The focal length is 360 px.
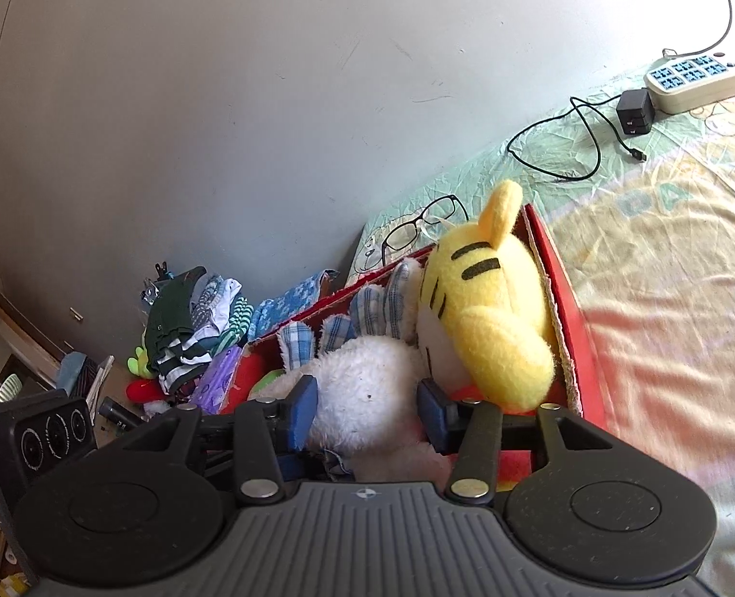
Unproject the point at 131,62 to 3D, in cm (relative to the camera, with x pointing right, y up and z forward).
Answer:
(-49.6, 49.3, 50.4)

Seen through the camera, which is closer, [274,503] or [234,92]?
[274,503]

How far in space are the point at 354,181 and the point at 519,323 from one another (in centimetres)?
60.0

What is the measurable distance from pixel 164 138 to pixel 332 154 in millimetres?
388

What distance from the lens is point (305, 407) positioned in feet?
0.38

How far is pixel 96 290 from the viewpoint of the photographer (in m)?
1.12

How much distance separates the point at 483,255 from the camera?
0.15 m

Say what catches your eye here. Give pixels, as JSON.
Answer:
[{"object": "red cardboard box", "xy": [566, 292]}]

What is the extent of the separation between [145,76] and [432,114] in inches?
23.22

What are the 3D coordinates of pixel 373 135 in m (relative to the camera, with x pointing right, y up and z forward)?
(0.011, 0.290, 0.595)

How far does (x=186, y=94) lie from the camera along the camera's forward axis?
56.4 cm

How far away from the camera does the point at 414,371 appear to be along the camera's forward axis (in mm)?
167

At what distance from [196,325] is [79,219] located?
661mm

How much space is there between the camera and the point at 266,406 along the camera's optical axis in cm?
9.9

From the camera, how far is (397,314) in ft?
0.65

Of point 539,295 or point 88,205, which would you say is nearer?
point 539,295

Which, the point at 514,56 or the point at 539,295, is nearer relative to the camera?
the point at 539,295

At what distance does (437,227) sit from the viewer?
20.13 inches
